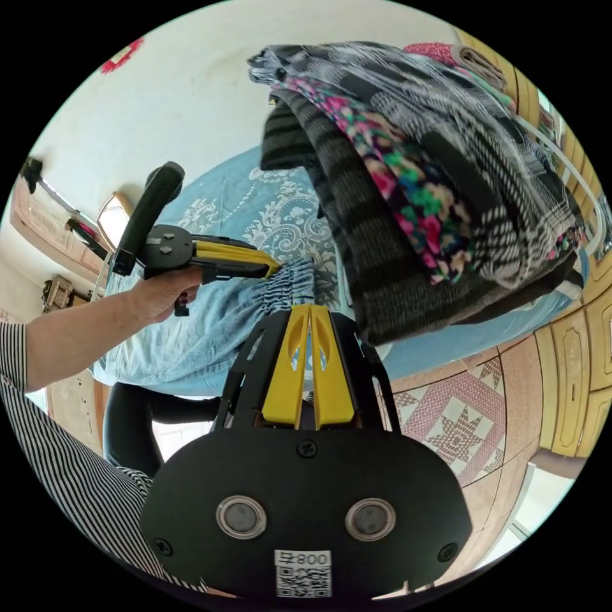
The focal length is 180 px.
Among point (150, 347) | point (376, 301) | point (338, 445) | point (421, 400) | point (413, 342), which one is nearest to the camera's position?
point (338, 445)

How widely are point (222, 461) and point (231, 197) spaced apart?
76.5 centimetres

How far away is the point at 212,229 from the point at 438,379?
1183 mm

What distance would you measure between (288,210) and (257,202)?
0.470 ft

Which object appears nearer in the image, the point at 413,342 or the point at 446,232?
the point at 446,232

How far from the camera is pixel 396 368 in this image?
28.1 centimetres

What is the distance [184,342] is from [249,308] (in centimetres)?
22.3

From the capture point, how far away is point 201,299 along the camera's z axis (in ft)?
1.282

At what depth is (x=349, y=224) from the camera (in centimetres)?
8.1

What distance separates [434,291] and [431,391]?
949 millimetres

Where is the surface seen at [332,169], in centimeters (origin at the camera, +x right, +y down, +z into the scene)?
(1.3, -7.7, 7.9)

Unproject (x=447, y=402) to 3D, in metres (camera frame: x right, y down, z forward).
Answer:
(0.707, 0.462, 0.677)

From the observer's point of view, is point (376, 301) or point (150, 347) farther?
point (150, 347)

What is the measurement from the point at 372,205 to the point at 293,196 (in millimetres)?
477

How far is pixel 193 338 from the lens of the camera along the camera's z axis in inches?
14.74

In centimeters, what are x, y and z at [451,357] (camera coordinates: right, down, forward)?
(26.4, 8.5, 26.1)

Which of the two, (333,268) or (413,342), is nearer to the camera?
(413,342)

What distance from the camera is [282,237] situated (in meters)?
0.412

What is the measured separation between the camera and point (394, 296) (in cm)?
7.7

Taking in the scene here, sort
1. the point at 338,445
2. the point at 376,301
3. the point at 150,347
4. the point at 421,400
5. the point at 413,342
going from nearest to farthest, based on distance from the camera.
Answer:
1. the point at 338,445
2. the point at 376,301
3. the point at 413,342
4. the point at 150,347
5. the point at 421,400

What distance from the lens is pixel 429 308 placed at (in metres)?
0.078

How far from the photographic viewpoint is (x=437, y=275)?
0.068 meters

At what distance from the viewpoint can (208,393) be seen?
35.8 cm
